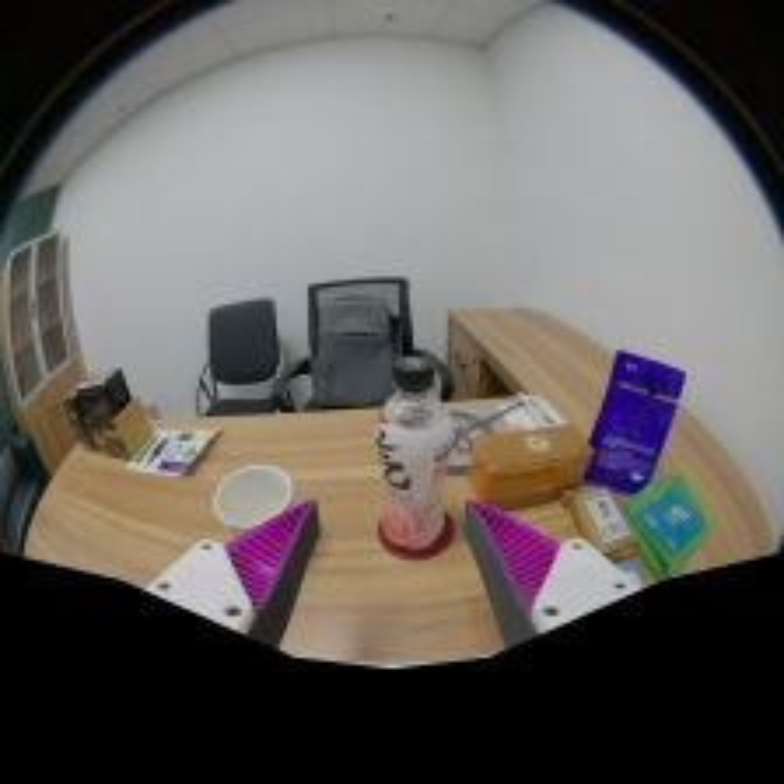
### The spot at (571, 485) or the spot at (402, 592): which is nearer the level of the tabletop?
the spot at (402, 592)

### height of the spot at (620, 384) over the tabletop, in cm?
about 14.8 cm

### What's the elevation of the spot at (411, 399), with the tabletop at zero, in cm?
about 18.9 cm

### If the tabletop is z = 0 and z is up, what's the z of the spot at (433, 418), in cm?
about 17.3 cm

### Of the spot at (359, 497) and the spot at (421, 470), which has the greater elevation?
the spot at (421, 470)

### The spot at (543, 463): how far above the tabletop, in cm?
about 7.2 cm

